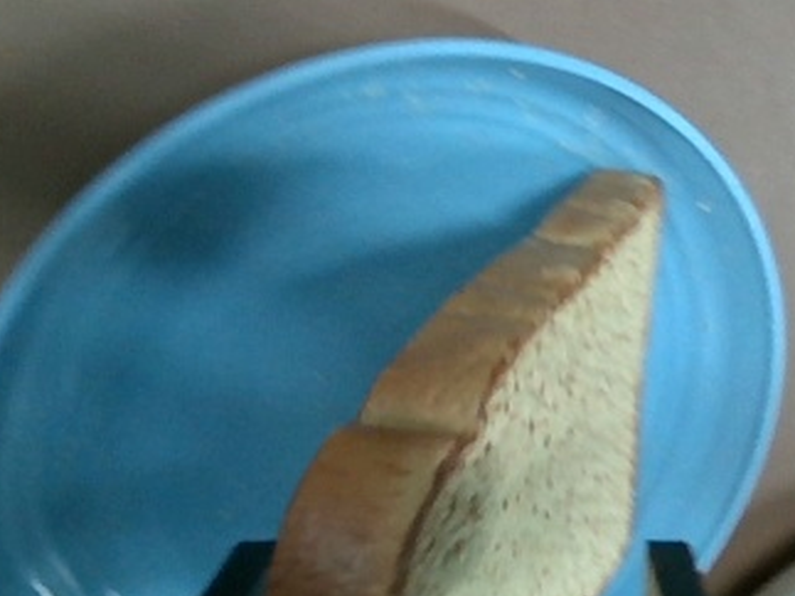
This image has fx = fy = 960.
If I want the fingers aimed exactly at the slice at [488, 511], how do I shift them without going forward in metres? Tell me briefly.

Approximately 0.006 m to the right and 0.024 m up.

